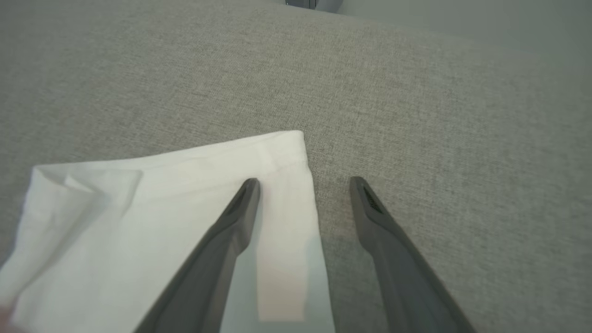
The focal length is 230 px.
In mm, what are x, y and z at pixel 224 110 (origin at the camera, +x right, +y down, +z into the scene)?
(-45, -34, 144)

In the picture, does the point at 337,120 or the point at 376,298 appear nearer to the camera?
the point at 376,298

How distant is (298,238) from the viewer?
110 millimetres

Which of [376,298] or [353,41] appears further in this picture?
[353,41]

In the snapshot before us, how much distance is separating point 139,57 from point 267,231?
0.164m

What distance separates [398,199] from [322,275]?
0.055 metres

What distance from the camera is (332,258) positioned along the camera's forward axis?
0.351 feet

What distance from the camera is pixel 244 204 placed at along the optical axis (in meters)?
0.089

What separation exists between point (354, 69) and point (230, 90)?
8.7cm

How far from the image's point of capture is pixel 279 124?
0.140m

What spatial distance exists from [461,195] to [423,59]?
0.334 feet

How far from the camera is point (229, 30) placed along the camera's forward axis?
0.594ft

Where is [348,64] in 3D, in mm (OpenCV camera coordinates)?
(37, -70, 162)

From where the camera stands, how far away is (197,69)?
0.162 meters

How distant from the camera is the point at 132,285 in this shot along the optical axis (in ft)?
0.327

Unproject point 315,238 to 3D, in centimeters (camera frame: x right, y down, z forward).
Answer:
(1.0, 3.6, 11.0)

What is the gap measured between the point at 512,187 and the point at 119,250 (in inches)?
8.08

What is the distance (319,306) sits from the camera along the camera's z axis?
99 millimetres

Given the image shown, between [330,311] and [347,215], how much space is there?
4.3cm

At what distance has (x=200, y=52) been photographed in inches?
6.69
